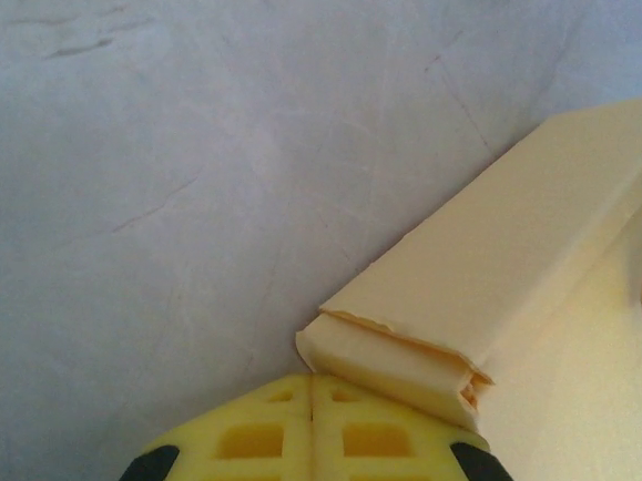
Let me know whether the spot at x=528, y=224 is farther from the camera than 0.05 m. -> yes
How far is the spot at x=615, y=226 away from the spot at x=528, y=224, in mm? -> 16 mm
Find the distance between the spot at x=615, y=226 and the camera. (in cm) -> 8.6 cm
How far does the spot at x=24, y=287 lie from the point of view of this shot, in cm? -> 6.4 cm
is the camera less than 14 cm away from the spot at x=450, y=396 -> yes
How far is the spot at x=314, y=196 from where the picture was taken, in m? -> 0.092 m
